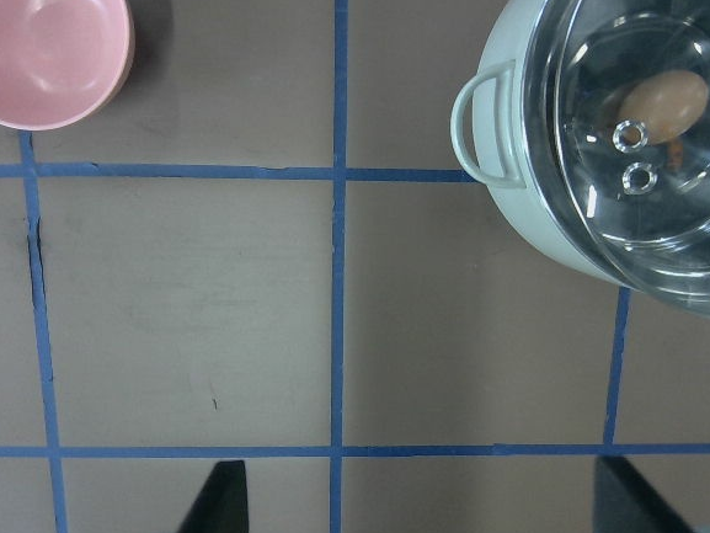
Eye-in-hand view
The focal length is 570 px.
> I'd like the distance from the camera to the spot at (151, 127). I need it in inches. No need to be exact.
17
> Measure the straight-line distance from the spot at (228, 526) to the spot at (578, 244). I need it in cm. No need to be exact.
26
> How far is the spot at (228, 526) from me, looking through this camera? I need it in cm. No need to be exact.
13
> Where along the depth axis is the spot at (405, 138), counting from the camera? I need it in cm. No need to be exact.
44
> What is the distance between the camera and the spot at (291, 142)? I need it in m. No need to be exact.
0.44
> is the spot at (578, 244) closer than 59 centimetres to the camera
Yes
